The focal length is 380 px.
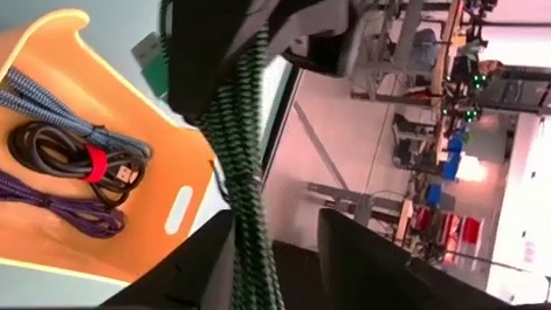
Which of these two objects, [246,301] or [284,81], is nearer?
[246,301]

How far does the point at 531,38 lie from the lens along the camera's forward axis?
139.92 inches

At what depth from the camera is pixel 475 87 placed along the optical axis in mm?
3237

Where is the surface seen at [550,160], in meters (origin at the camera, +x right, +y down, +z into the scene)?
(3.156, 0.071, 4.564)

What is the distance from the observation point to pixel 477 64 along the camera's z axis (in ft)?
11.088

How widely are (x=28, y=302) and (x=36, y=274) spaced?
25mm

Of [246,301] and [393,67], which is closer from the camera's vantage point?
[246,301]

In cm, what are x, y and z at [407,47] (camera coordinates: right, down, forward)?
(106.0, -86.7, 316.2)

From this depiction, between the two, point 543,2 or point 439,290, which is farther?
point 543,2

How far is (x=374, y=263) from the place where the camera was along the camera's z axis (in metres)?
0.072

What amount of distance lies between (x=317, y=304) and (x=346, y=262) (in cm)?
245.4

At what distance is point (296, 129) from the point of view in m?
2.752

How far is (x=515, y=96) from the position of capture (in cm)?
380.7

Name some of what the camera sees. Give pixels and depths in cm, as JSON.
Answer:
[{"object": "orange tray", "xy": [19, 167], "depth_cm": 26.1}]

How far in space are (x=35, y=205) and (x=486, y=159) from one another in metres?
5.257

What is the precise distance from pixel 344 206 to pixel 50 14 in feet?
10.743

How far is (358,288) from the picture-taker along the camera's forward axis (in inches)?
3.01

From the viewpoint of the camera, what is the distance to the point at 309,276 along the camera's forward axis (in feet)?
8.099
